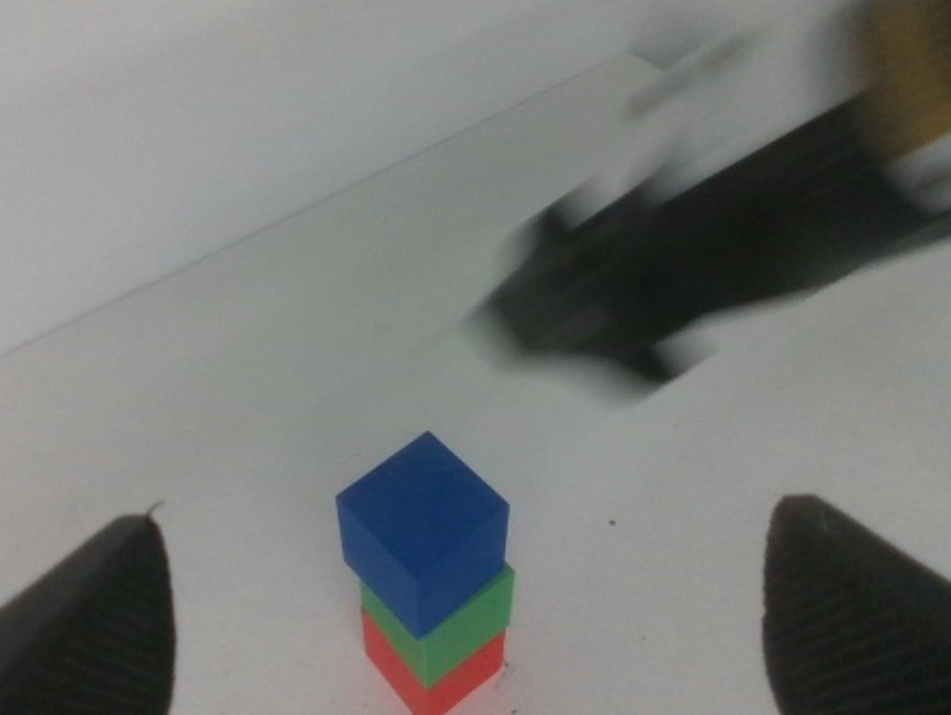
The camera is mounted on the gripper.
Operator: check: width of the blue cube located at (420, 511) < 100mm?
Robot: Yes.
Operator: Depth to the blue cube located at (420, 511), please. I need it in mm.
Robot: About 398mm.
